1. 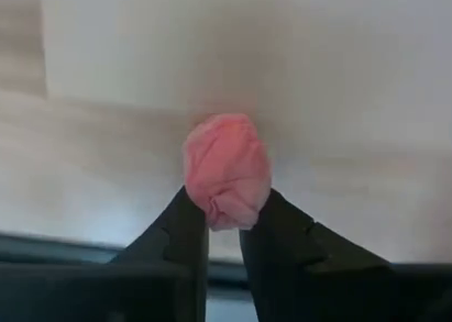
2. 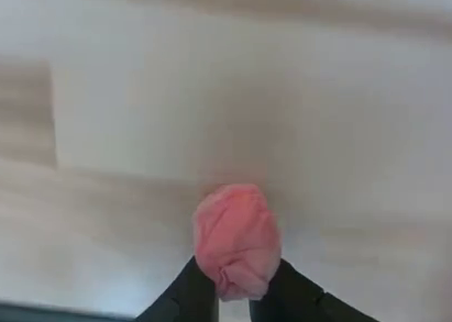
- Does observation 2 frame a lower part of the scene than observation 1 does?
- no
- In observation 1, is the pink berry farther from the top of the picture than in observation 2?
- no
